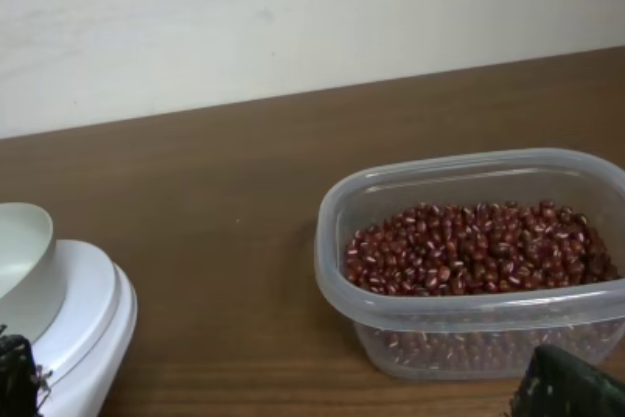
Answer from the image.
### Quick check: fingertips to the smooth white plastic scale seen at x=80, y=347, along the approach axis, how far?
Something like 14 centimeters.

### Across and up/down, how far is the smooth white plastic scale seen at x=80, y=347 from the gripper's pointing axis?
The gripper should go 11 centimeters to the left and 13 centimeters down.

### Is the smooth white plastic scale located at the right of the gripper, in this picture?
no

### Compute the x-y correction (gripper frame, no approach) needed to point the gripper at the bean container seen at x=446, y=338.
The in-plane displacement from the gripper axis to the bean container seen at x=446, y=338 amounts to 7 centimeters to the right and 9 centimeters down.

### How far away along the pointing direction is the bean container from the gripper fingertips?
The bean container is 11 centimeters ahead.

